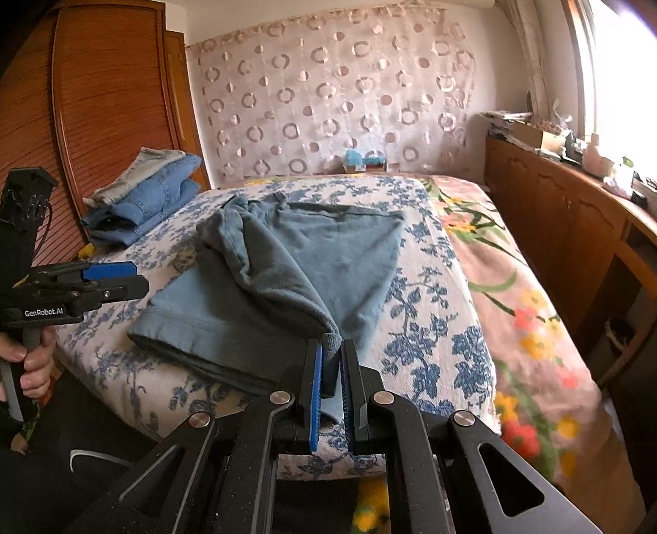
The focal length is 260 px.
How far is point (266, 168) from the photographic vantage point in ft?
7.71

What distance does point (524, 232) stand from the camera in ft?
4.43

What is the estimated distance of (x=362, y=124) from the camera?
6.656ft

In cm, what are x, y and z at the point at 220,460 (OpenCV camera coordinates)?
(-3.1, 5.5, 5.8)

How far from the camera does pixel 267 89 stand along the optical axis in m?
1.95

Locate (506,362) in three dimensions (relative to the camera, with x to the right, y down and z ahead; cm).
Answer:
(34.6, 17.5, 41.5)

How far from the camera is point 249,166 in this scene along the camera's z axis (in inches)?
92.79

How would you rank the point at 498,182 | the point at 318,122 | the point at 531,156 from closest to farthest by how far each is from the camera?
the point at 531,156 → the point at 498,182 → the point at 318,122

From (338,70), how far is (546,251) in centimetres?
197.9

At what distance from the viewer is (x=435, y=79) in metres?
1.68

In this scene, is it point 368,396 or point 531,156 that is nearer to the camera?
point 368,396

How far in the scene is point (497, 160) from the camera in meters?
1.62

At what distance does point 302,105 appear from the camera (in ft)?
6.55

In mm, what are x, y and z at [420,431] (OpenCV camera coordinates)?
(25, 43, 59)

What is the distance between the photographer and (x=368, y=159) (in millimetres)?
2084

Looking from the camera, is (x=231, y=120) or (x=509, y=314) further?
(x=231, y=120)

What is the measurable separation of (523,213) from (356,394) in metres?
1.80

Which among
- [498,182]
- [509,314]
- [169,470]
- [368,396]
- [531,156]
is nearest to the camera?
[169,470]

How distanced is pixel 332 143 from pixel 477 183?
1303mm

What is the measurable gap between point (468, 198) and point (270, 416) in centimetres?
125.7

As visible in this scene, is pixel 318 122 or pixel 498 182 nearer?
pixel 498 182

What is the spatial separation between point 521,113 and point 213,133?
2.72 m

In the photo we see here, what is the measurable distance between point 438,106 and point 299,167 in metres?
1.33
